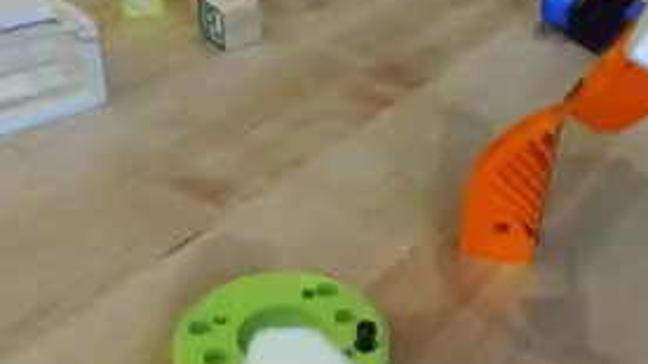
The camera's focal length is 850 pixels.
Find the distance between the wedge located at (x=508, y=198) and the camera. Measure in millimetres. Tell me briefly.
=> Looking through the camera, the wedge located at (x=508, y=198) is about 423 mm away.
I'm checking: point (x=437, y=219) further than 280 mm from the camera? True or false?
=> True.
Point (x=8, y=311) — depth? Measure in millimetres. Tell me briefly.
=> The camera sees point (x=8, y=311) at a depth of 406 mm.
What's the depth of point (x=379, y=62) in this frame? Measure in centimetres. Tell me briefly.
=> The distance between the lens and point (x=379, y=62) is 62 cm.
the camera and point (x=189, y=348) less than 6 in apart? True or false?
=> False.
